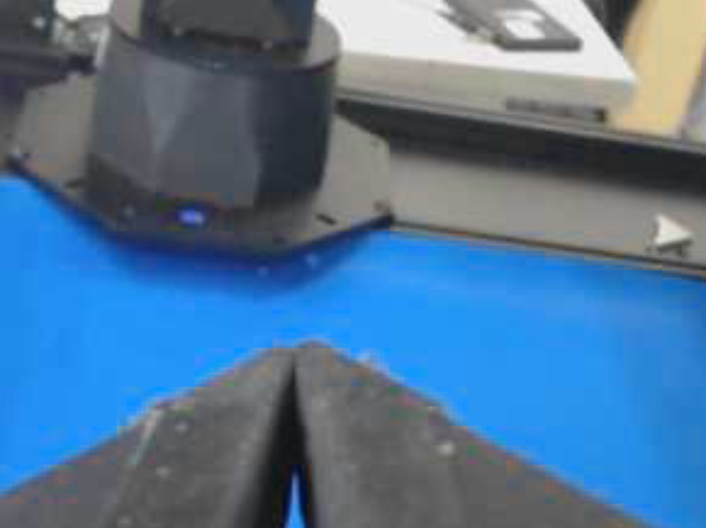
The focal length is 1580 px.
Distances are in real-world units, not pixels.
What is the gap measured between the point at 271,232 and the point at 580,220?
0.693 ft

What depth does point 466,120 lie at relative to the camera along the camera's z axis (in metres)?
0.950

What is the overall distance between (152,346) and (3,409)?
83mm

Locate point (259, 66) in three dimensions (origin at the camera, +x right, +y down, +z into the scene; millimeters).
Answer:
(-43, -90, 723)

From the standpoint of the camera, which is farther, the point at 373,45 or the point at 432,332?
the point at 373,45

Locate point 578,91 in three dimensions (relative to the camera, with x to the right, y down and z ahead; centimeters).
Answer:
(16.7, -12.8, 119.0)

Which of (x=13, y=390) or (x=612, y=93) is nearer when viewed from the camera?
(x=13, y=390)

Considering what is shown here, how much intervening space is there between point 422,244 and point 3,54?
0.279 m

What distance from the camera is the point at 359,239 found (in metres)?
0.811

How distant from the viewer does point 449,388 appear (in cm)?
70.5

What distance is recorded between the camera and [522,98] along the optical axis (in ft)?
3.898

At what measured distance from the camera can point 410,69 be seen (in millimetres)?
1159

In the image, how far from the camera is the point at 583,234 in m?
0.878

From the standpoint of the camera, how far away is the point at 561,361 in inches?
29.40

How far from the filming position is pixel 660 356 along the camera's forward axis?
30.29 inches

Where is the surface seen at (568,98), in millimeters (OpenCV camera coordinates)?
(160, -123, 1192)

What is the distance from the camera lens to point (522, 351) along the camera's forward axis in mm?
747

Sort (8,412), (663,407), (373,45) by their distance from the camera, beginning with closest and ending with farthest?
(8,412) < (663,407) < (373,45)

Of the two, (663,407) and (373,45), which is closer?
(663,407)

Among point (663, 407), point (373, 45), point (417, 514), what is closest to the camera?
point (417, 514)

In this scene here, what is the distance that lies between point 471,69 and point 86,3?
0.947 ft

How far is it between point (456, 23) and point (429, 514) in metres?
1.162
